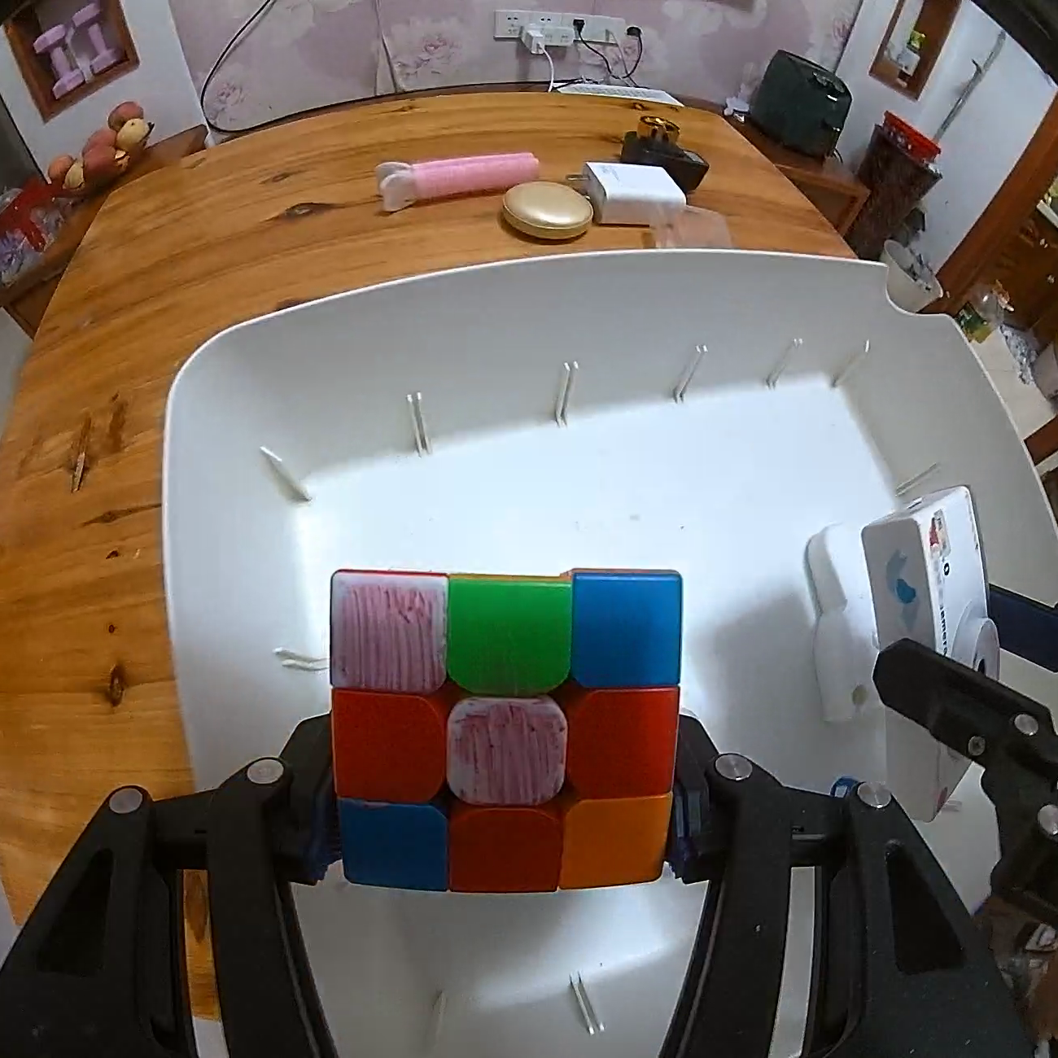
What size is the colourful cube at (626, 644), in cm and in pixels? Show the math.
True span ≈ 1.7 cm
Edge pixels: (626, 570), (626, 687)
Apparent span = 687 - 570 = 117 px
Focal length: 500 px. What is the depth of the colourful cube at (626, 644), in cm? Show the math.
Depth = focal length · true span / apparent span = 500 · 1.7 / 117 = 7.3 cm
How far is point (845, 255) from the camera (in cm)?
27.2
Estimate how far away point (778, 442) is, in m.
0.21
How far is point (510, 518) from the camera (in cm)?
18.8
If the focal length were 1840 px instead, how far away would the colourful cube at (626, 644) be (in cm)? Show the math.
Depth = focal length · true span / apparent span = 1840 · 1.7 / 117 = 26.7 cm
